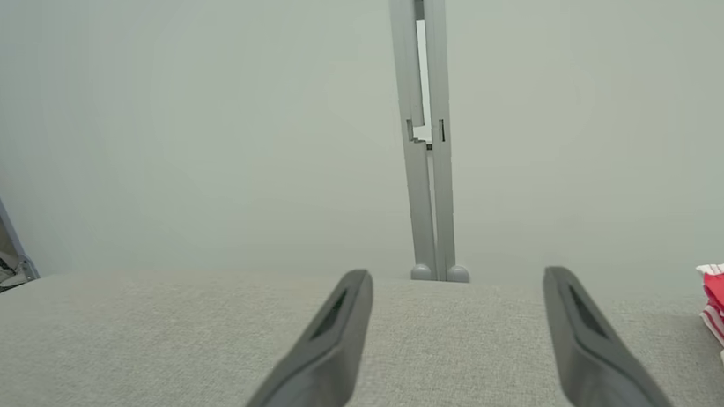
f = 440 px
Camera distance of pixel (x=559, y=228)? 69.2 centimeters.
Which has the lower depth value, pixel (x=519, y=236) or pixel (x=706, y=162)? Pixel (x=706, y=162).
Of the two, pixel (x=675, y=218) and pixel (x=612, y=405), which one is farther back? Pixel (x=675, y=218).
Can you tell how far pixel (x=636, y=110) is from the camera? 59.5 centimeters.
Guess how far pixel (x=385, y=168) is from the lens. 78.0 centimeters.
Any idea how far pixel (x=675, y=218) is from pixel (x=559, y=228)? 18.0 centimeters.
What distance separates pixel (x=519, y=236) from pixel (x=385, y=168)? 26.3 centimeters.
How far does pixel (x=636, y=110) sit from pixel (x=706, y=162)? 13.4 centimeters.
